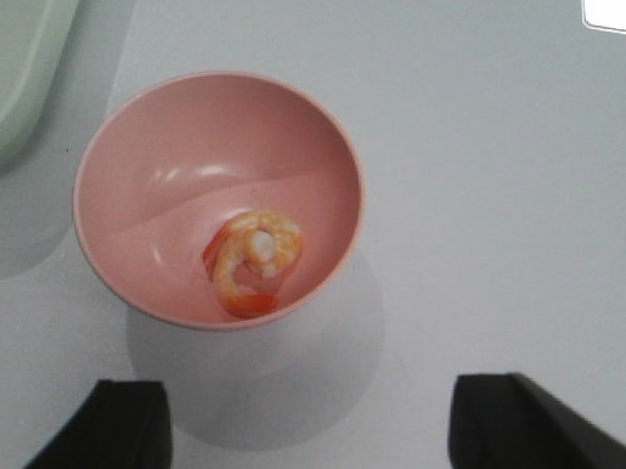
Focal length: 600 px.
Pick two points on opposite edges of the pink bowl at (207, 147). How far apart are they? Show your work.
Real span ≈ 13.4 cm
Opposite edges: (74, 201), (362, 201)
Apparent span = 362 - 74 = 288 px
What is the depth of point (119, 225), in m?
0.30
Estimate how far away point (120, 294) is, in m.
0.26
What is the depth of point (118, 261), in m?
0.29
